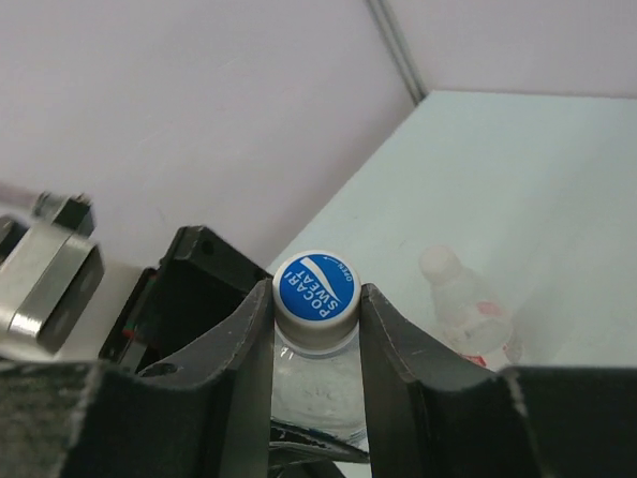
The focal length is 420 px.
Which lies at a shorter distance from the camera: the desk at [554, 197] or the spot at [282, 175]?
The desk at [554, 197] is closest.
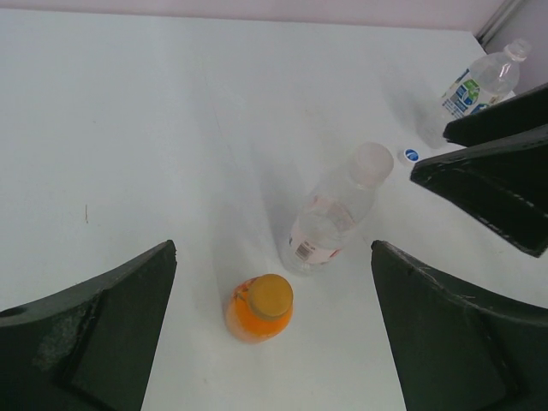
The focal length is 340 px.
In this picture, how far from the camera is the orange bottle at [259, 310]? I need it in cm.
The orange bottle at [259, 310] sits about 29.2 cm away.
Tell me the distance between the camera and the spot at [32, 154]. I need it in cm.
Its depth is about 43.3 cm.
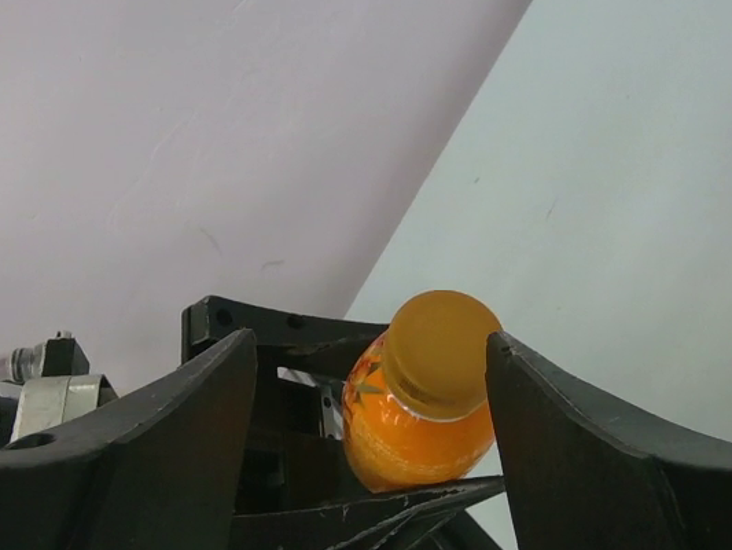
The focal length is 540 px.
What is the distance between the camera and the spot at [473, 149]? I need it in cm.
Its depth is about 74.8 cm.
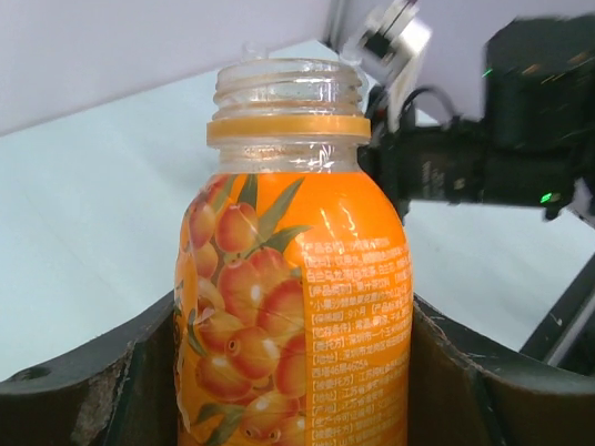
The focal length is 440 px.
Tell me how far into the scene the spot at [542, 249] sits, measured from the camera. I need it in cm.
Looks like 66.4 cm.
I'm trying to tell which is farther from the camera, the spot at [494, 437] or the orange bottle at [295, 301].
The orange bottle at [295, 301] sits farther back.
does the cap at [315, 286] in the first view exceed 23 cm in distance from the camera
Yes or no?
no
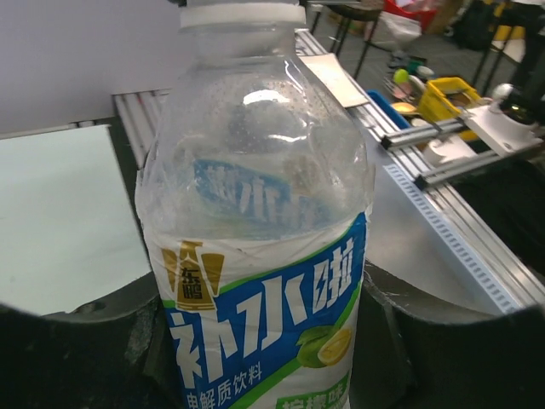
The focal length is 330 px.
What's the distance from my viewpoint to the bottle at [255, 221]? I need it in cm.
The bottle at [255, 221] sits about 7.5 cm away.
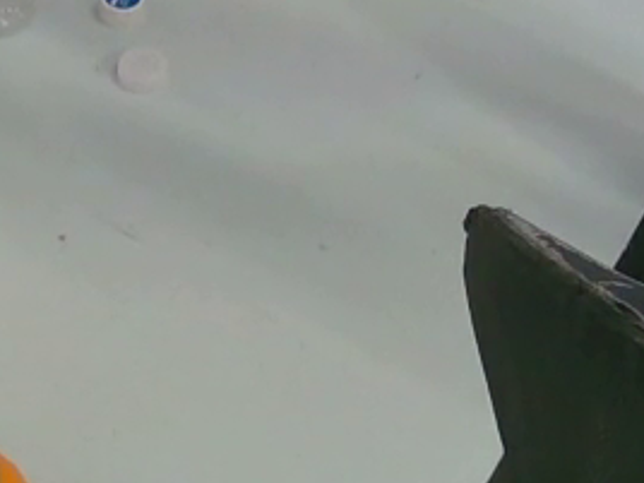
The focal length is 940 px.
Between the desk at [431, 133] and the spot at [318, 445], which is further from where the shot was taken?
the desk at [431, 133]
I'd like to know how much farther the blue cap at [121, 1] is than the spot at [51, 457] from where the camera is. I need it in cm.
About 16.5 cm.
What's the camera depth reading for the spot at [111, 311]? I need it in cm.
Looks like 49.5 cm.
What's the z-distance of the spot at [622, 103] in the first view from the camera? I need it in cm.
It's about 64.6 cm away.
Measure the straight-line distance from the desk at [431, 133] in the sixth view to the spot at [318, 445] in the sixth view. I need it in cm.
Just about 22.7 cm.
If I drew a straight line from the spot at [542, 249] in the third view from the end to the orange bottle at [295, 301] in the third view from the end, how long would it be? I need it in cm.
Estimated: 68.9 cm.
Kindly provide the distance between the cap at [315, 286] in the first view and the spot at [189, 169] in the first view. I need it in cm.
About 70.4 cm.
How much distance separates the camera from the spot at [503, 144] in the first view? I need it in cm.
It's 73.2 cm away.
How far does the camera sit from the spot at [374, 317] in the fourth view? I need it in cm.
About 9.5 cm from the camera.
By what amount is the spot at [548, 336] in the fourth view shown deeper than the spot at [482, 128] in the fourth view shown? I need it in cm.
About 28.3 cm.
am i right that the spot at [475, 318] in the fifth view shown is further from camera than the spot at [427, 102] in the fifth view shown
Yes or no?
no
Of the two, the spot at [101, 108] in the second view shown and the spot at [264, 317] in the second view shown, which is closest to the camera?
Should be the spot at [264, 317] in the second view shown.
